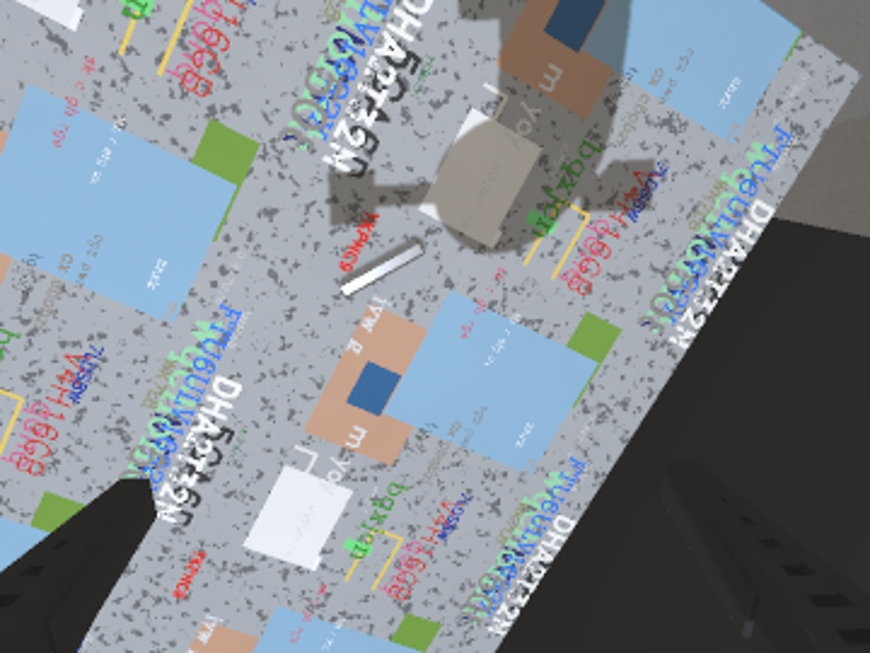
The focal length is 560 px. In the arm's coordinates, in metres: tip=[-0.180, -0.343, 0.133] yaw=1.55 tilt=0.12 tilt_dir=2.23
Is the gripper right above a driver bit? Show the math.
Driver bit: pixel (380, 267)
Spot straight below the gripper: (384, 274)
Offset right in the picture ≈ -0.001 m
Offset up in the picture ≈ 0.004 m
Picture right, in the arm's axes = (cos(yaw), sin(yaw)) = (cos(1.55), sin(1.55)) = (0.021, 1.000)
Picture up, in the arm's axes = (-sin(yaw), cos(yaw)) = (-1.000, 0.021)
Move = offset right × picture right + offset up × picture up = -0.001 × (0.021, 1.000) + 0.004 × (-1.000, 0.021) = (-0.004, -0.001) m
New position = tip + move = (-0.180, -0.343) + (-0.004, -0.001) = (-0.184, -0.344) m
Length of the move = √((-0.004)² + (-0.001)²) = 0.004 m
Lined up (within 0.02 m)? 0.004 < 0.02, so yes
